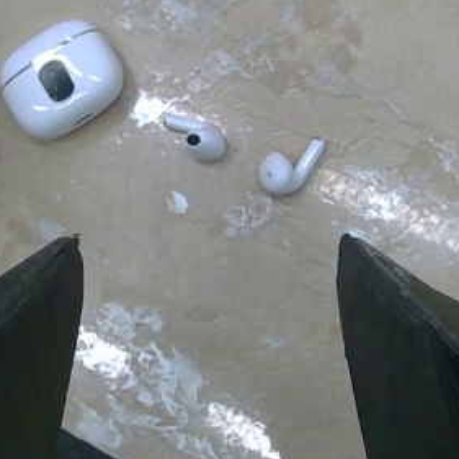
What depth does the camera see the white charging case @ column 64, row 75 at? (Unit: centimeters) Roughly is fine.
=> 28 cm
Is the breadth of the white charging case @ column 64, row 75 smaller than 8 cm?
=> Yes
